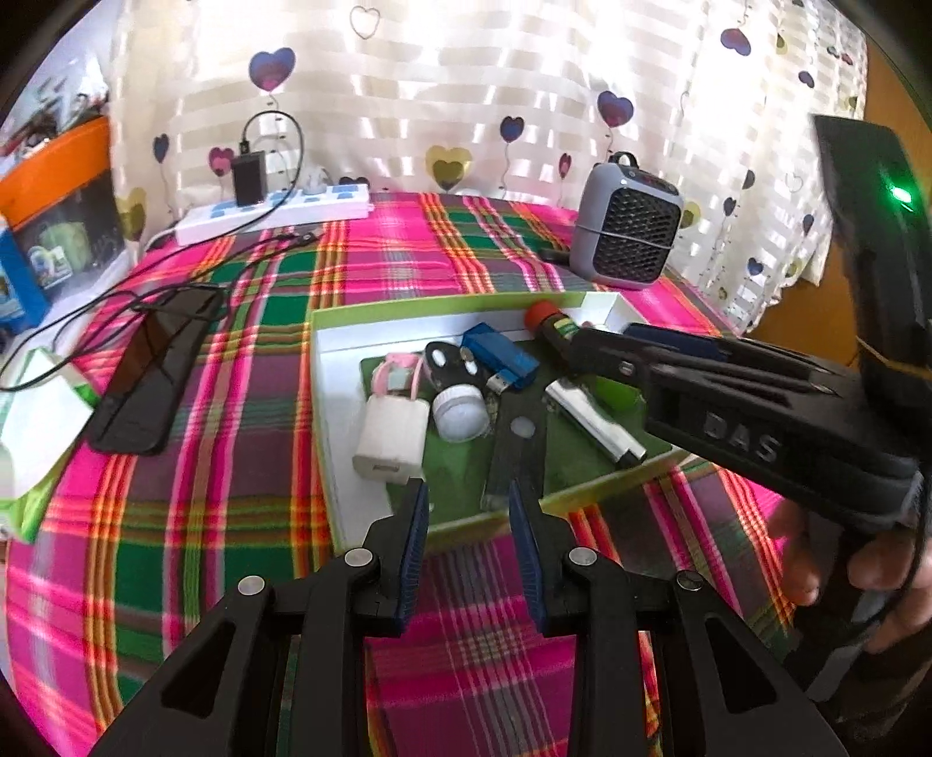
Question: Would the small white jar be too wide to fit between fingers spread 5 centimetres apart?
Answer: nope

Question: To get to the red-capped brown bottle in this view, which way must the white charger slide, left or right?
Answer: right

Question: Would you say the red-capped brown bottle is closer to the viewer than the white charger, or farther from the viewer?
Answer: farther

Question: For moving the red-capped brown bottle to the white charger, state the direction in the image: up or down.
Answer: down

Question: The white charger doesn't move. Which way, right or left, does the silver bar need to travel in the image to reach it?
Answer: left

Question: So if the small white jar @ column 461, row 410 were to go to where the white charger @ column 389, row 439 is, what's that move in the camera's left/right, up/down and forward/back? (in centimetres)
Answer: 3.3 centimetres to the left, then 1.3 centimetres down, then 1.6 centimetres back

